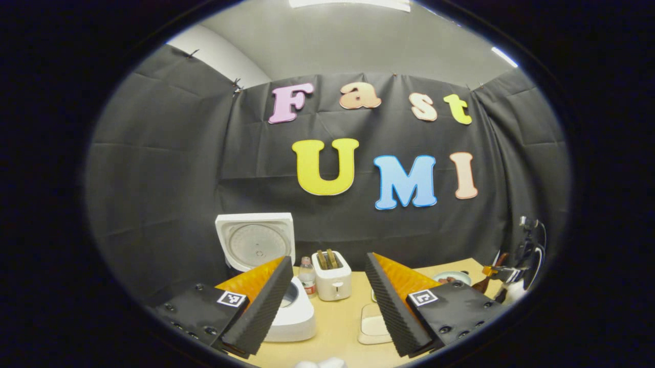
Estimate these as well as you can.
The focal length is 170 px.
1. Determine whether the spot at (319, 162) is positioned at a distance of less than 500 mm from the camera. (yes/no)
No
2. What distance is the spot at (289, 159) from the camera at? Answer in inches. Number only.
35.3
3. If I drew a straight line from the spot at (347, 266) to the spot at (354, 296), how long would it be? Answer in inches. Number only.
7.2
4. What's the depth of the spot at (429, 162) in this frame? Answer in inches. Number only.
29.6
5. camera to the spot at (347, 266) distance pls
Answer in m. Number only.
0.572
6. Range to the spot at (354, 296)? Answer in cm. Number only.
53.9
